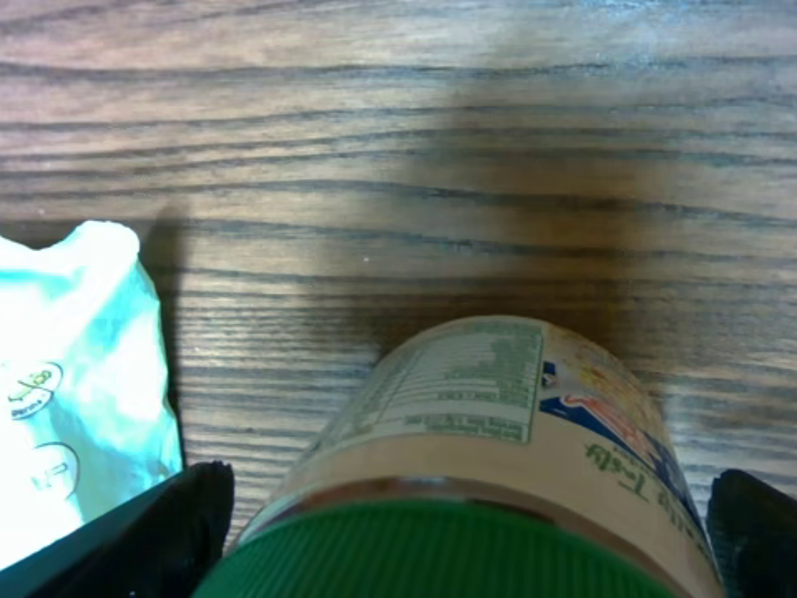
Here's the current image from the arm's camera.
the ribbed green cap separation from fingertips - 4 cm
